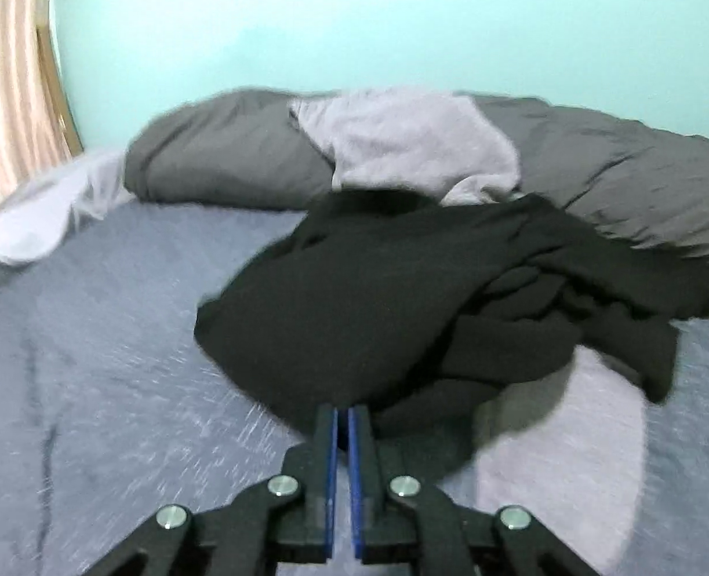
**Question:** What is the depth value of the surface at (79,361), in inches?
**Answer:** 12.2

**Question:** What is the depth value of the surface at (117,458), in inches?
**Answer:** 8.2

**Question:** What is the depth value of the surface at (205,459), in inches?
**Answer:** 8.3

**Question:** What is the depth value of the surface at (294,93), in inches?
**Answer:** 30.9

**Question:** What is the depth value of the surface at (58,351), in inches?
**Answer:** 12.9

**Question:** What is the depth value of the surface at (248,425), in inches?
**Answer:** 9.3

